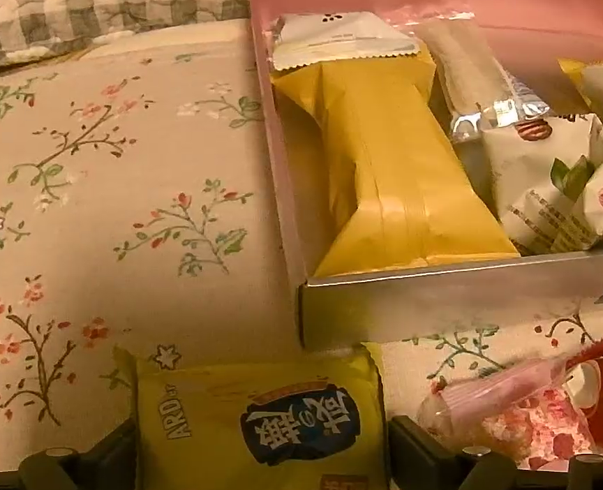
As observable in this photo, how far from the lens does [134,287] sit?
186mm

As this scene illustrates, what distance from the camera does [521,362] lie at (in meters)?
0.173

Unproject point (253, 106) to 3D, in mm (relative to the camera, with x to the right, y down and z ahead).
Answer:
(-22, -67, 244)

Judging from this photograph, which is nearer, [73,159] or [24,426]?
[24,426]

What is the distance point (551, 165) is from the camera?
160mm

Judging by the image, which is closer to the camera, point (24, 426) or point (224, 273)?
point (24, 426)

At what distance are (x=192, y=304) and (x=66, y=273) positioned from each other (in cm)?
5.4

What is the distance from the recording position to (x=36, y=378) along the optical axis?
0.164 m

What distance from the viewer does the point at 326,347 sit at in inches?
6.66

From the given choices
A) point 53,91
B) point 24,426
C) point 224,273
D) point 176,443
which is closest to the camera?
point 176,443

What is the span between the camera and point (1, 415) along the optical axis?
155 millimetres

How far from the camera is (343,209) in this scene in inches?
6.82

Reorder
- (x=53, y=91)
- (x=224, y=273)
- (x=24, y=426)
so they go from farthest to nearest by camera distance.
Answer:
(x=53, y=91), (x=224, y=273), (x=24, y=426)

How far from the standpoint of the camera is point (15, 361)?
16.7 centimetres

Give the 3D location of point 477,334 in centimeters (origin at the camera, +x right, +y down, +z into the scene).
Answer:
(6.4, 3.1, 17.9)

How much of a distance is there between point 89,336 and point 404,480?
0.393 ft

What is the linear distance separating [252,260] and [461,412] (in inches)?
3.67

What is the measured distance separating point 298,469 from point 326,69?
143mm

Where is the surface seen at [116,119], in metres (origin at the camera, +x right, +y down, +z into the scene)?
(-0.088, -0.062, 0.237)

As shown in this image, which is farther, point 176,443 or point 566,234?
point 566,234

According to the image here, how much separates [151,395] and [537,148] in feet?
0.461

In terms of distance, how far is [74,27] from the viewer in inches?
10.43

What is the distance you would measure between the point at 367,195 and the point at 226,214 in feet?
0.217
